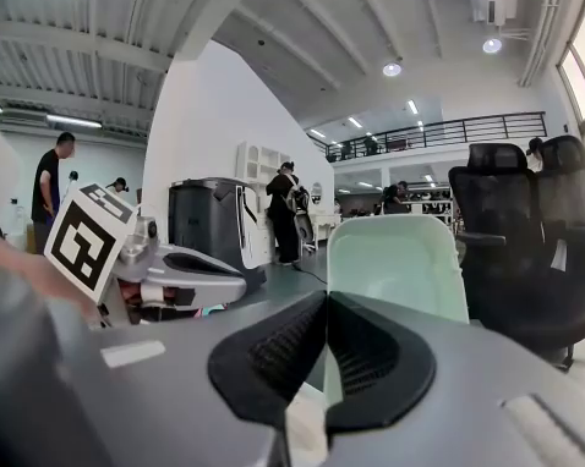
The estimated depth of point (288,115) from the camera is 11.4 ft.
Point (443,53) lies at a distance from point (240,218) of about 22.9 ft.
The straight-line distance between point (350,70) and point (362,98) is 3.7 ft.
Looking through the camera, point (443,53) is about 8.6 ft away.
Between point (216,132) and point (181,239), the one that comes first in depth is point (181,239).
